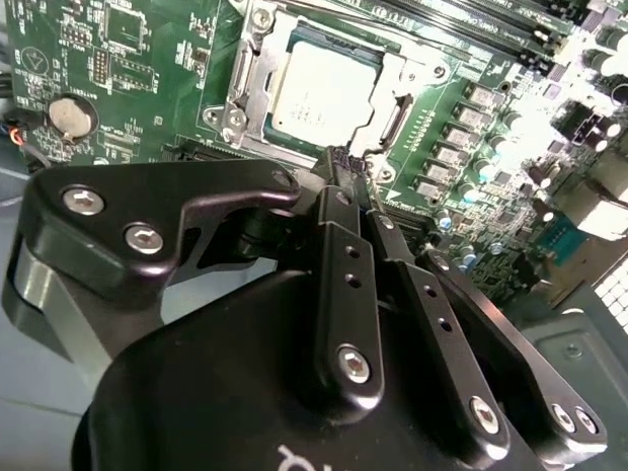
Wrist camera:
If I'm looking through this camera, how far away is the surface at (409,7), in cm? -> That's 16.6 cm.
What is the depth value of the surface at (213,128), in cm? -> Approximately 20.0 cm.
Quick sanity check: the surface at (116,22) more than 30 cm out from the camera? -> Nope
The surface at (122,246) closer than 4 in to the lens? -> Yep
